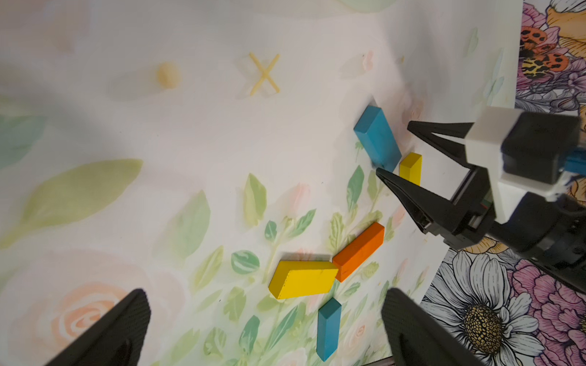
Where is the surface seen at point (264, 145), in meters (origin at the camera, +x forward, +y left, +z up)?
(0.174, 0.021, 0.026)

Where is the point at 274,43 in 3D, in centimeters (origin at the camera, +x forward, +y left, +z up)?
(15.0, 1.2, 8.3)

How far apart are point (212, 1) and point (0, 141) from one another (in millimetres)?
109

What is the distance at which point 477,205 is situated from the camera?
0.25 metres

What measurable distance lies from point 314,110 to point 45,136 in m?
0.16

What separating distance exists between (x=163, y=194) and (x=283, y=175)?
0.300 feet

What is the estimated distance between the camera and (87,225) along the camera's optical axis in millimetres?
117

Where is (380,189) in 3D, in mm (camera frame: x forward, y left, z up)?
(318, -107, -6)

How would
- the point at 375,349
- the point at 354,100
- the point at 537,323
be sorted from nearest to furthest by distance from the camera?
the point at 354,100
the point at 375,349
the point at 537,323

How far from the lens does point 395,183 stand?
0.927ft

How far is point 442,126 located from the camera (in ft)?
0.95

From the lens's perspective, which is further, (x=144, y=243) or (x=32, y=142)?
(x=144, y=243)

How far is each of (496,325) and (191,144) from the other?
875 mm

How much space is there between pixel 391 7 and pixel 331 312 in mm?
317

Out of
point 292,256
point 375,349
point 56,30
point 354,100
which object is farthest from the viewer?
point 375,349

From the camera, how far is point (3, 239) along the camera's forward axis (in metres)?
0.10

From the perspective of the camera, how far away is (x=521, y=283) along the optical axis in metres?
0.70

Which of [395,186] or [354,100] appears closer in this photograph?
[354,100]

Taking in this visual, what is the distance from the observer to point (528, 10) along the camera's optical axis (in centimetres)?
45.0

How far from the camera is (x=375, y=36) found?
0.21 meters

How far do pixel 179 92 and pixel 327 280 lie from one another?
233 millimetres

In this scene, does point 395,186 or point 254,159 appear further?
point 395,186

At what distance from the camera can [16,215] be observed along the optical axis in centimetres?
9.7
